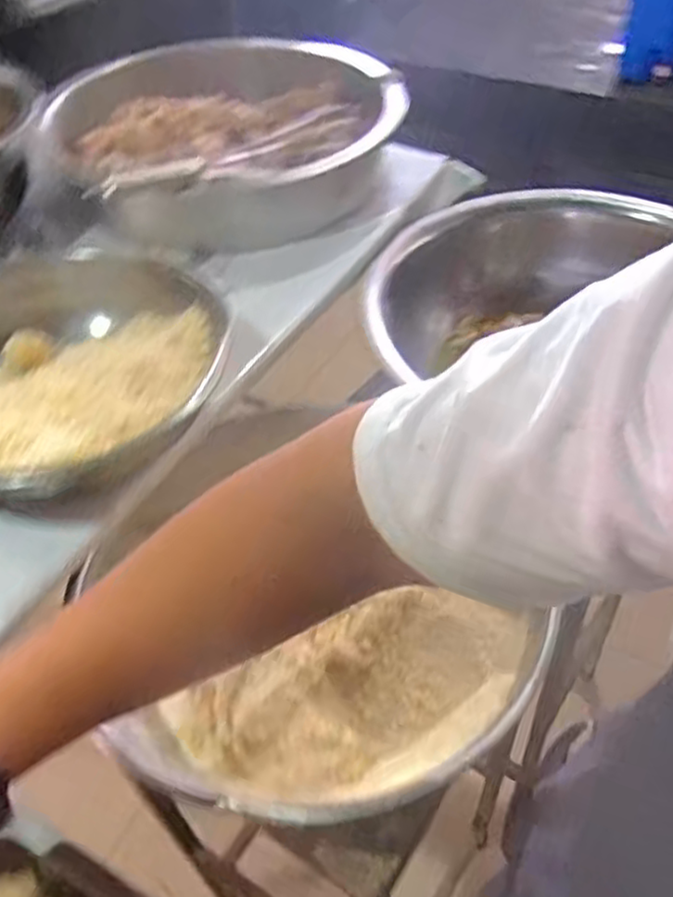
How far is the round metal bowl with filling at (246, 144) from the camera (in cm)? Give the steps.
Edges: (40, 126), (399, 126)
Real size: about 38.4 cm
Apparent size = 399 - 40 = 359 px
Focal length: about 730 px
Depth = focal length * real size / apparent size = 730 * 38.4 / 359 = 78.1 cm
